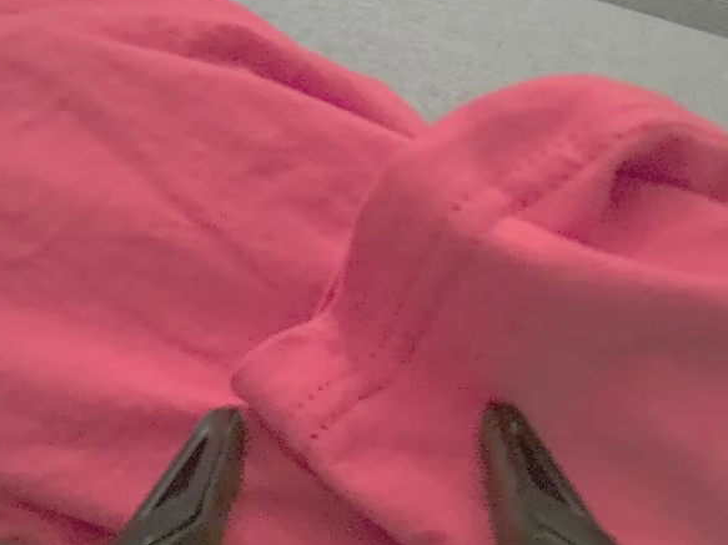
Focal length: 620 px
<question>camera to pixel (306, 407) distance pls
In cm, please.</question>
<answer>About 9.4 cm.</answer>
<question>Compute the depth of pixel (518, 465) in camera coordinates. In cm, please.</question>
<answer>Looks like 8.7 cm.</answer>
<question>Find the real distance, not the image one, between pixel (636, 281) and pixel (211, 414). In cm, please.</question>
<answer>Roughly 6.7 cm in a straight line.</answer>
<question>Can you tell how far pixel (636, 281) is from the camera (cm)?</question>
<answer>That's 8.6 cm.</answer>
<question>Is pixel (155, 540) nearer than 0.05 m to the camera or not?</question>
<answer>No.</answer>
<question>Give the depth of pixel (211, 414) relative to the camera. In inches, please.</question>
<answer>3.9 in, roughly.</answer>
